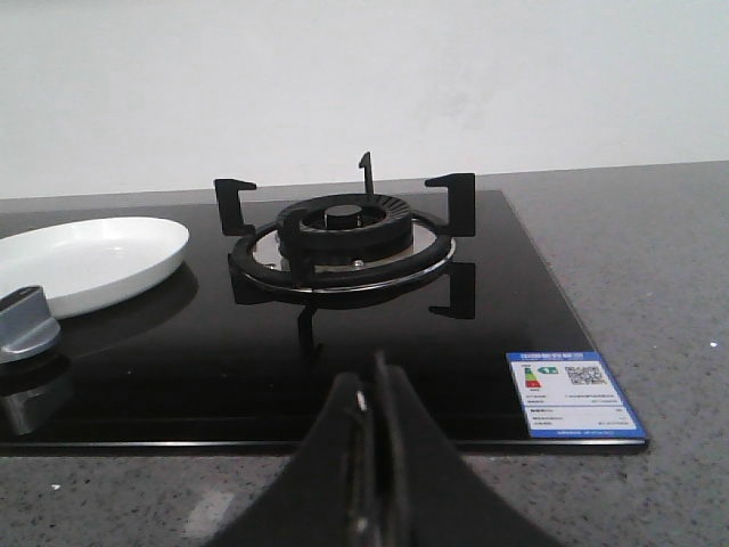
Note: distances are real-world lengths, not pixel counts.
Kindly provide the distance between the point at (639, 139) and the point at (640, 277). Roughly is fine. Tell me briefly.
Looks like 36 centimeters.
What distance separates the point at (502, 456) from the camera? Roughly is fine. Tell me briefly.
23 centimeters.
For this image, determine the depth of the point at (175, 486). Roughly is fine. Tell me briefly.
The camera is 23 centimeters from the point at (175, 486).
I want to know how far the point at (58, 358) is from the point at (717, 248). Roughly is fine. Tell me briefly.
Around 45 centimeters.
